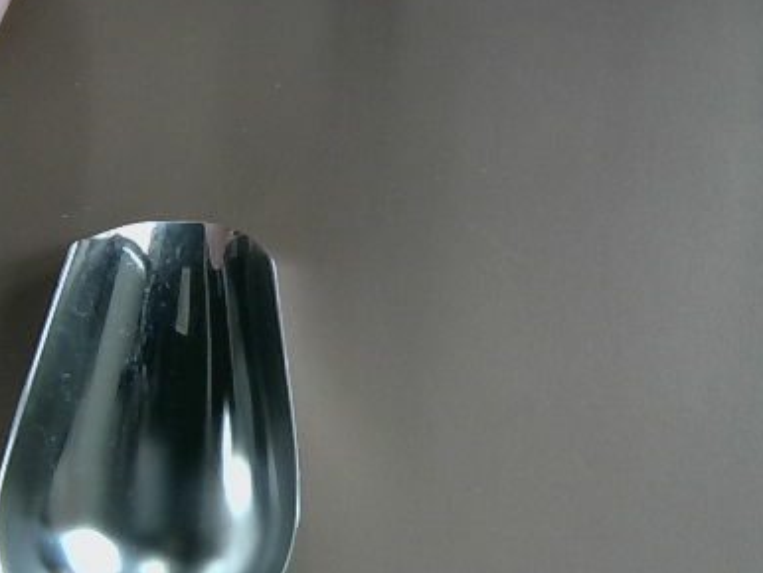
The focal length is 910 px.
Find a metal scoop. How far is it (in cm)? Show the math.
Pixel: (147, 500)
Opposite edges: (3, 468), (291, 546)
Span in pixels = √((291 − 3)² + (546 − 468)²) = 298 px
Physical span ≈ 9.5 cm
Depth = focal length × physical span / span in pixels = 910 × 9.5 / 298 = 29.0 cm
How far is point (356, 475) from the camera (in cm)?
32.4
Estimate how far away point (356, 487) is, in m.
0.324
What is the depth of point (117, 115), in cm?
32.4
